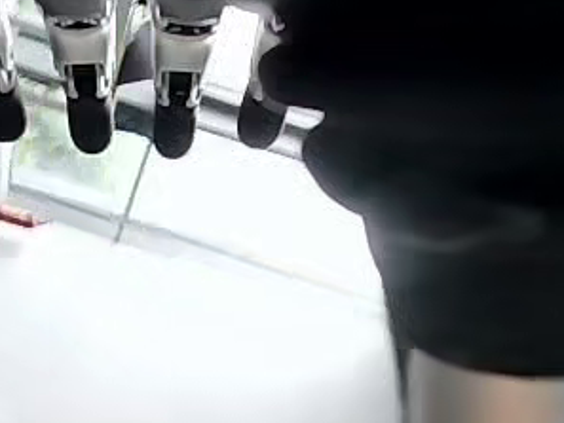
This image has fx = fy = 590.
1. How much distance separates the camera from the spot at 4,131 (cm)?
From the viewpoint of this photo, the spot at 4,131 is 19.1 cm away.
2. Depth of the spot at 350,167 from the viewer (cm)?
The distance between the lens and the spot at 350,167 is 6.3 cm.
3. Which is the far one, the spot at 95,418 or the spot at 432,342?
Between the spot at 95,418 and the spot at 432,342, the one lying at greater depth is the spot at 95,418.
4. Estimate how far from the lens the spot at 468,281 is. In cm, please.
The distance between the lens and the spot at 468,281 is 6.1 cm.
